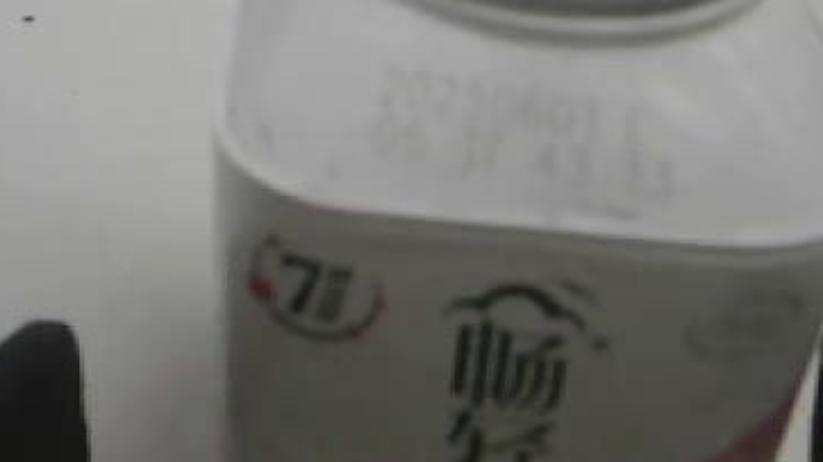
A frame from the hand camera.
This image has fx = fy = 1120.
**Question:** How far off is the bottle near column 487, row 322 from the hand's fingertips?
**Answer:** 3.5 centimeters

